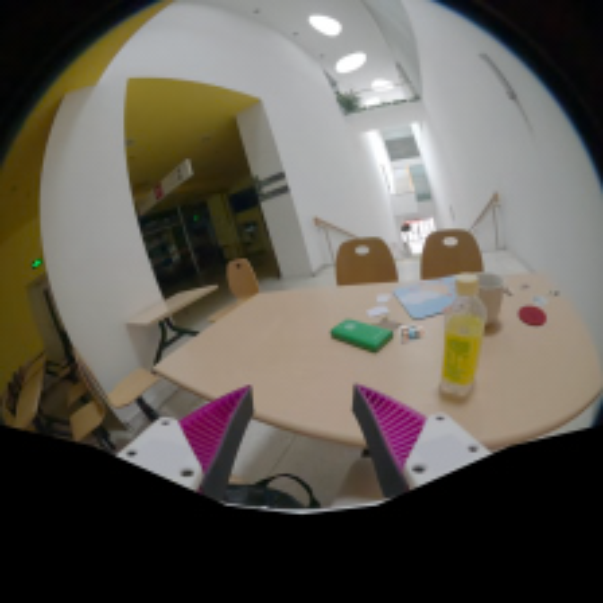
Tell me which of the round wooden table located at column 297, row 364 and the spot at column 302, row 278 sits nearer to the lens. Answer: the round wooden table located at column 297, row 364
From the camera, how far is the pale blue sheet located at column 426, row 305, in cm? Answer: 55 centimeters
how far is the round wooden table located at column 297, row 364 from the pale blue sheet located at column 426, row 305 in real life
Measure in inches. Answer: 14 inches
